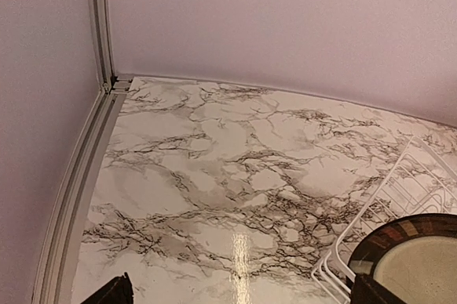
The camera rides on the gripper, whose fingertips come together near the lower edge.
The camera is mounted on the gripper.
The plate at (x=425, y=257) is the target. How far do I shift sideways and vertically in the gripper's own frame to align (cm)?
Right by 19.1 centimeters, then down by 9.5 centimeters.

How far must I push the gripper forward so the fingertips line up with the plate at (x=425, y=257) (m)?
0.087 meters.

